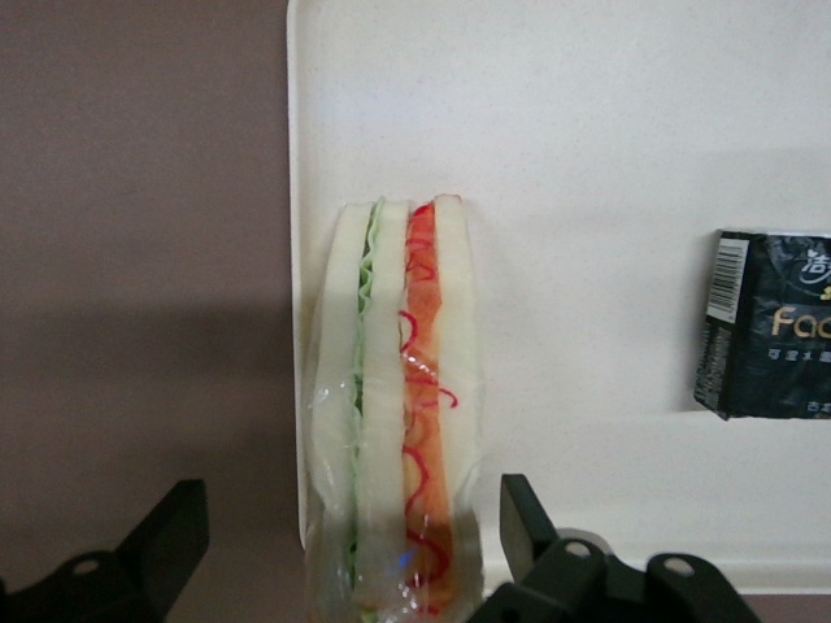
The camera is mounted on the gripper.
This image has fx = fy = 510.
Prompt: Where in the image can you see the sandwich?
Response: column 396, row 428

